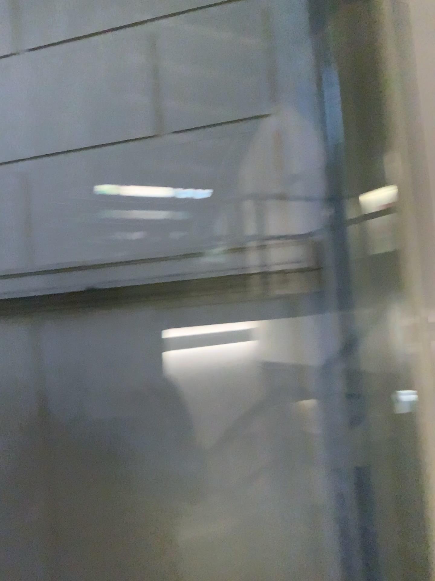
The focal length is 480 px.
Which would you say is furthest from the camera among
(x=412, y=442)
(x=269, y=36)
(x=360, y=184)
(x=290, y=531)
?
(x=269, y=36)

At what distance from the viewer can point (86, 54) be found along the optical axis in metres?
1.72

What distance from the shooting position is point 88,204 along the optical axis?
1.68 meters

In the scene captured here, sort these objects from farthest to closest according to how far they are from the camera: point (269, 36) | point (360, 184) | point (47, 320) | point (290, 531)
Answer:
point (47, 320) > point (269, 36) > point (290, 531) > point (360, 184)

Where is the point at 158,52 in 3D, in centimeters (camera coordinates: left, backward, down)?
(20, -165, -79)

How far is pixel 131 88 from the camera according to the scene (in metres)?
1.66

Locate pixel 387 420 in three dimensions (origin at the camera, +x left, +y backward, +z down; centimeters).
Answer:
(-46, -130, 36)

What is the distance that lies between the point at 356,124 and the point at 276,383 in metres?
0.80

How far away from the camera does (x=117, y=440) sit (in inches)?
63.9

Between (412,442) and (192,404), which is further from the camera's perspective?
(192,404)

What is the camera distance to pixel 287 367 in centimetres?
152

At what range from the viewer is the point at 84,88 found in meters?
1.70

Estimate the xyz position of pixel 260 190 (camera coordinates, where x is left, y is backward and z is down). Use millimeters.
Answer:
(-142, -1557, -301)

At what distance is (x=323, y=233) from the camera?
4.80 ft

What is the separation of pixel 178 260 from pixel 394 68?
3.19ft

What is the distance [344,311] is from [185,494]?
2.53ft

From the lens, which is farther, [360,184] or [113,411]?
[113,411]

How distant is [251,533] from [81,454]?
2.04 feet

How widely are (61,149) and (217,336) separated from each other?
2.81 feet

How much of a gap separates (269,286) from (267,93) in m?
0.64

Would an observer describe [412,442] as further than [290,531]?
No

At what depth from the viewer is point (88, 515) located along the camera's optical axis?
163cm

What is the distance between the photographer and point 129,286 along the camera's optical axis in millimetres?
1624
